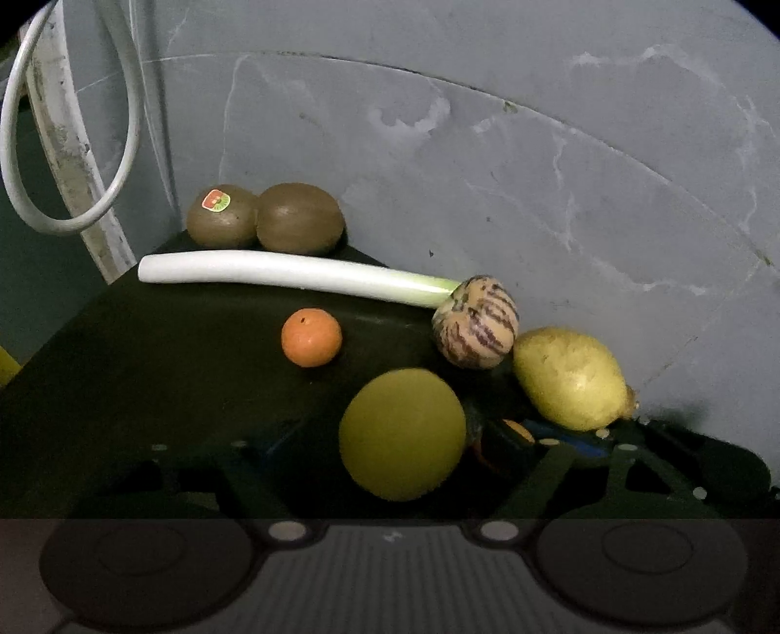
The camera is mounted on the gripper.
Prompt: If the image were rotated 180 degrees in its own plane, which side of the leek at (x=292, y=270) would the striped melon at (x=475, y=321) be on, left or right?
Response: Left

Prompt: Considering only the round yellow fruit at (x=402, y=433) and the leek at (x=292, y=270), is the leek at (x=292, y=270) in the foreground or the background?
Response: The background

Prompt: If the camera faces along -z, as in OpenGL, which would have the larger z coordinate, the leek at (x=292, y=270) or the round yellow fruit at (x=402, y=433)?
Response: The round yellow fruit

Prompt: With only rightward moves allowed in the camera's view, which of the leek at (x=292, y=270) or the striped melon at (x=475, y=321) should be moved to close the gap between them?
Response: The leek

